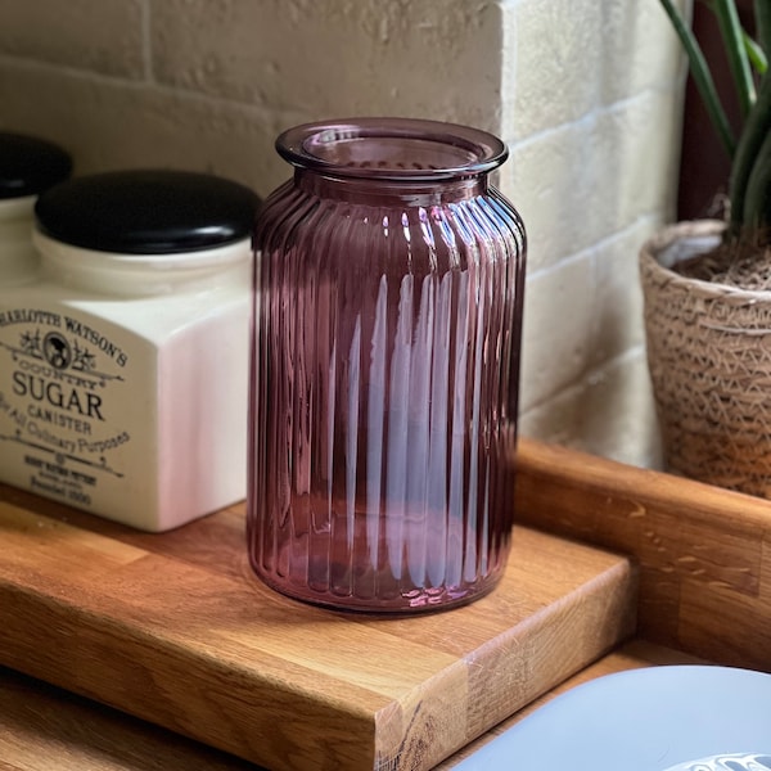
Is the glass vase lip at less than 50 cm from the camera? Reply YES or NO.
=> NO
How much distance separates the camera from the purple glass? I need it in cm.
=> 95.2 cm
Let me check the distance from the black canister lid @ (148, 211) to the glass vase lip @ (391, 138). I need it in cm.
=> 11.1 cm
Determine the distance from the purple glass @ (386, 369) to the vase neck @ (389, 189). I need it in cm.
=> 7.5 cm
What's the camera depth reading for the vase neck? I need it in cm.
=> 92.6 cm
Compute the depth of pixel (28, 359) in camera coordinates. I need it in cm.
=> 103.7 cm
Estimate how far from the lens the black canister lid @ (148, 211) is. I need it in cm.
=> 101.4 cm
